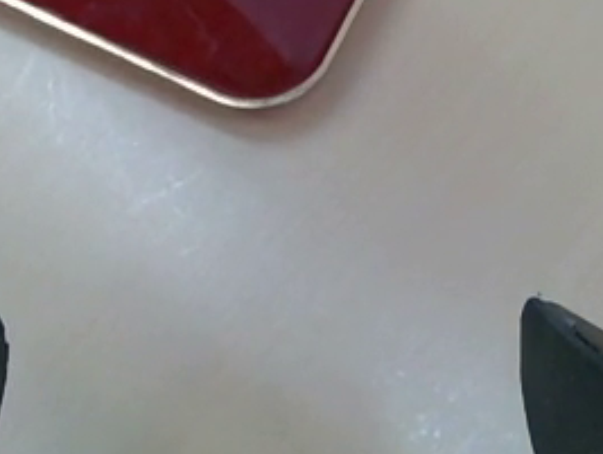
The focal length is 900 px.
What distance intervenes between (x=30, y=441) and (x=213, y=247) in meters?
0.088

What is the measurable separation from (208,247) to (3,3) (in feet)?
0.397

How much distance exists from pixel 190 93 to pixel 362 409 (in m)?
0.126

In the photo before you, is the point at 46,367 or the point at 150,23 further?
the point at 150,23

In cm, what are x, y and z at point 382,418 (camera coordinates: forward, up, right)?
(29.5, -6.3, 2.7)

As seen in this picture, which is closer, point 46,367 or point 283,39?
point 46,367

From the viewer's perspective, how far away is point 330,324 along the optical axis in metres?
0.302

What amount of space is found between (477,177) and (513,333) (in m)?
0.055

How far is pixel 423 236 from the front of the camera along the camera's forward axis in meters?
0.309

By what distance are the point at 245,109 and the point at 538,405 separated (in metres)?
0.201

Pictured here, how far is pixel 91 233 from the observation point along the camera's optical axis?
0.309m

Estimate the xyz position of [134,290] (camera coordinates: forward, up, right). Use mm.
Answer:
(305, -22, -57)

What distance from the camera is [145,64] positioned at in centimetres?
31.1

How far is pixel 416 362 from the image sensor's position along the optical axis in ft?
0.982

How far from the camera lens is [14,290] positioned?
305 millimetres

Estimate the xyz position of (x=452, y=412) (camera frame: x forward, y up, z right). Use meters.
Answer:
(0.296, -0.061, 0.050)

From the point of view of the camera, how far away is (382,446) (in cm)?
29.3

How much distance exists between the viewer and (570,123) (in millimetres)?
318

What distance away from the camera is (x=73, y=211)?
311mm

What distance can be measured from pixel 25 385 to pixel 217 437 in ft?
0.219
